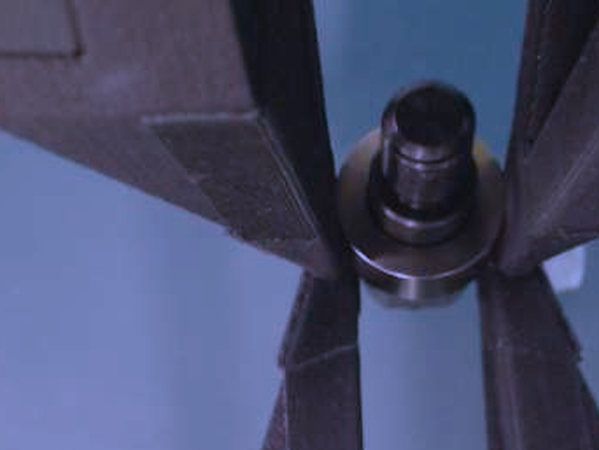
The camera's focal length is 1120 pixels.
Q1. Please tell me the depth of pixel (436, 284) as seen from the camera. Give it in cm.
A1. about 15.5 cm

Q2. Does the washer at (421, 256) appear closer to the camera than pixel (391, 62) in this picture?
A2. yep

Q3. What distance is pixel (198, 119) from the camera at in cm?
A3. about 8.5 cm

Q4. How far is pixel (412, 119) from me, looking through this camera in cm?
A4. about 13.9 cm

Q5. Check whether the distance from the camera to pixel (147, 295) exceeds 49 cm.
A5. nope

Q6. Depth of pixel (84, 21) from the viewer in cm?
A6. about 7.5 cm

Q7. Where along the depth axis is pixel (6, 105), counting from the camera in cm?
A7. about 8.3 cm

